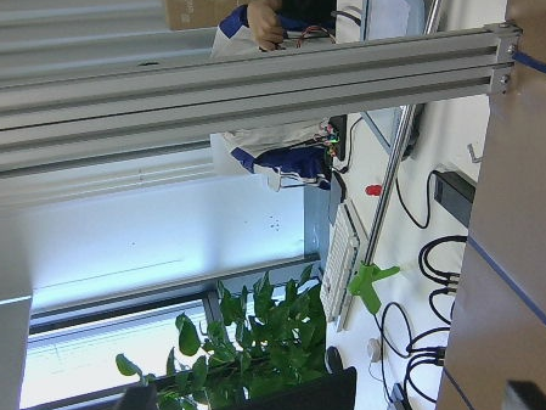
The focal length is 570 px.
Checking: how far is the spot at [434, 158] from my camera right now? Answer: 0.903 m
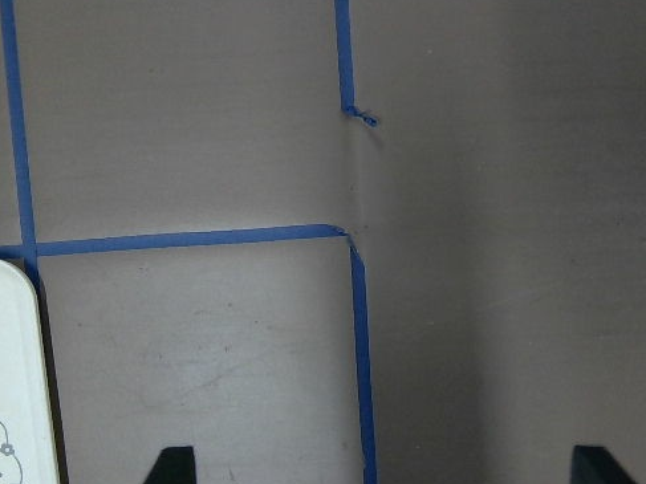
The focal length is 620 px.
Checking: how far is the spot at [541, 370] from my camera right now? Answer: 0.460 m
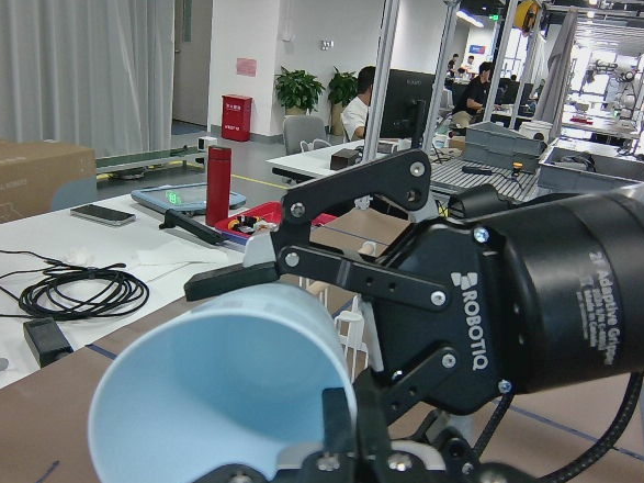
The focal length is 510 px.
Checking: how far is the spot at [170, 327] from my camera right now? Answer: 0.172 m
